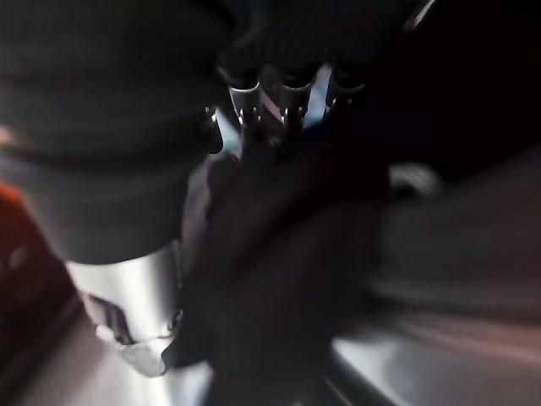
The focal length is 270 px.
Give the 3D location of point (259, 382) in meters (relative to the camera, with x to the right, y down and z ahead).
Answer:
(0.000, 0.058, 0.093)

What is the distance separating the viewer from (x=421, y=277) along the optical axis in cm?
9.8

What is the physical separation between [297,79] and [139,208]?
0.291ft

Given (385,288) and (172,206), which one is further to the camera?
(385,288)

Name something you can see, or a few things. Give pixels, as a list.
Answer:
- dark garment (286, 271)

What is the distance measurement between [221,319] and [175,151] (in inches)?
2.73

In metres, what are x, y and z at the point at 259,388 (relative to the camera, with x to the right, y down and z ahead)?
(0.000, 0.060, 0.092)

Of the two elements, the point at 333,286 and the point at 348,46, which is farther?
the point at 333,286

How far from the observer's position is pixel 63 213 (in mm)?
62

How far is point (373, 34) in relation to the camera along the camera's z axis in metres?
0.068

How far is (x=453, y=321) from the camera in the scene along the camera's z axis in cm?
9.1

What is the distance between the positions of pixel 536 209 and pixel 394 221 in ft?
0.143

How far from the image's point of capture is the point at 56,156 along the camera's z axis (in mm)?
53

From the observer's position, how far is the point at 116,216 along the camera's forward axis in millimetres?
65

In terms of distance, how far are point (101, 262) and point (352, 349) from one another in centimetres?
9.4

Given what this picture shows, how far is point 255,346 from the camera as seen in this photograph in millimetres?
98

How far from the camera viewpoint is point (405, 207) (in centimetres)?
11.3
